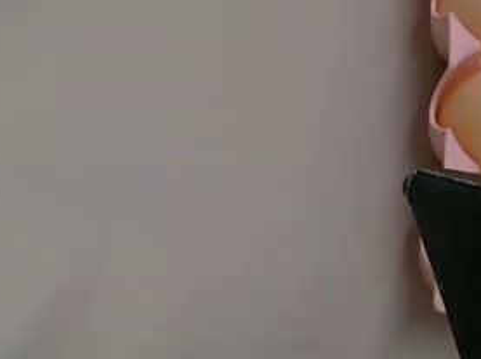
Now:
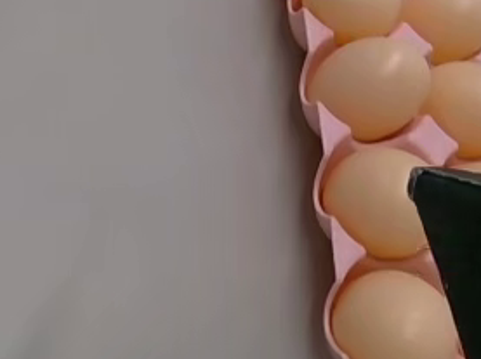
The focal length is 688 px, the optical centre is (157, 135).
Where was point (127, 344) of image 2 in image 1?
[212, 222]
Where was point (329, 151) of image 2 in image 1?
[454, 65]
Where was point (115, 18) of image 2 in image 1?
out of view
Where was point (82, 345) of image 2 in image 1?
[167, 214]
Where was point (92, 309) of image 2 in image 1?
[182, 182]
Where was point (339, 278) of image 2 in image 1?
hidden
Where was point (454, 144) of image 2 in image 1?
out of view
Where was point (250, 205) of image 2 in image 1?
[359, 115]
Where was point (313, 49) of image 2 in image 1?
out of view
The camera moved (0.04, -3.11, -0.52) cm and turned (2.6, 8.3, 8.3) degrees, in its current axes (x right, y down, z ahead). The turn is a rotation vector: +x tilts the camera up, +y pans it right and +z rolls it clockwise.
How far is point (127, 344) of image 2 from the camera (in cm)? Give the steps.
Match in image 1: (212, 222)
Lens distortion: small
Corrected for the turn = (212, 222) rotated by (-2.6, -8.3, -8.3) degrees = (127, 252)
Disparity in y = 252 − 344 = -92 px
Pixels from centre = 252 − 135 = 117 px
Depth = (focal length × move down − pixels from centre × move ahead) ÷ disparity = (688 × (-3.11) − 117 × (-0.52)) ÷ (-92) = (-2139.68 − (-60.84)) ÷ (-92) = -2078.84 ÷ (-92) = 22.6 cm
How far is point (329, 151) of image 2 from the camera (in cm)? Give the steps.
Match in image 1: (454, 65)
Lens distortion: small
Corrected for the turn = (454, 65) rotated by (-2.6, -8.3, -8.3) degrees = (331, 66)
Disparity in y = 66 − 151 = -85 px
Pixels from centre = 66 − 135 = -69 px
Depth = (focal length × move down − pixels from centre × move ahead) ÷ disparity = (688 × (-3.11) − (-69) × (-0.52)) ÷ (-85) = (-2139.68 − 35.88) ÷ (-85) = -2175.56 ÷ (-85) = 25.6 cm
